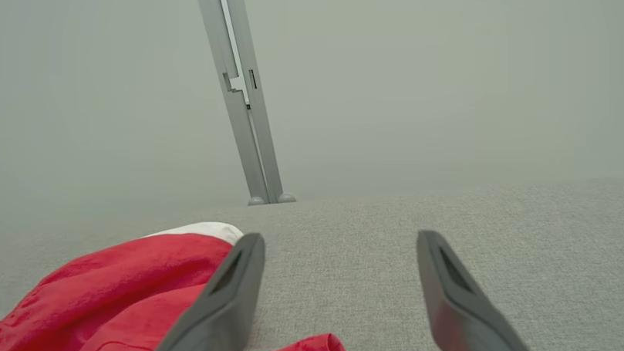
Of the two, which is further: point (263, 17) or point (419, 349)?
point (263, 17)

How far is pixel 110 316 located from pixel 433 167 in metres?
0.65

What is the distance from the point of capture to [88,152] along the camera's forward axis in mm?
831

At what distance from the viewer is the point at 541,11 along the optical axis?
64.8 cm

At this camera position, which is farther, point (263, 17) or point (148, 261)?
point (263, 17)

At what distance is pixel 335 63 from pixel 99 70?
45.5 centimetres

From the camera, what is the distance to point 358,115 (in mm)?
746

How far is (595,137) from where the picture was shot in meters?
0.71

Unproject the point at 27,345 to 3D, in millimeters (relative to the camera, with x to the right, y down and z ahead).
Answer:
(-190, 113, 245)

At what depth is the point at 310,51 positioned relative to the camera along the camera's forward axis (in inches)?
28.04

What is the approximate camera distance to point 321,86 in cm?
73.3

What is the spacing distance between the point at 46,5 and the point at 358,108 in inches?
23.75

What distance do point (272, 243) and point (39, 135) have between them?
714 mm

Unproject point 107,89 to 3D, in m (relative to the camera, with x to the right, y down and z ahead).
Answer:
(-0.401, -0.167, 0.777)

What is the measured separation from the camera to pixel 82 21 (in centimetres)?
73.3

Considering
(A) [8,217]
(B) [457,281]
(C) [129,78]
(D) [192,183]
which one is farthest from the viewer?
(A) [8,217]

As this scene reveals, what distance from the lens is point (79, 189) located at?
867mm

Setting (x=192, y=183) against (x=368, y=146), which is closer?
(x=368, y=146)

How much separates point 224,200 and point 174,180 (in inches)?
4.46

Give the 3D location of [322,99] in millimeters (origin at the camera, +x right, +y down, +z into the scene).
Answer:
(22, -144, 742)

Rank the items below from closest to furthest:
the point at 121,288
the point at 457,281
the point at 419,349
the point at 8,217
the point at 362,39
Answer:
the point at 457,281 → the point at 419,349 → the point at 121,288 → the point at 362,39 → the point at 8,217

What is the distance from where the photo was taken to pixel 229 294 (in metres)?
0.08

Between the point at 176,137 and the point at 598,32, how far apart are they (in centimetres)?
80.4
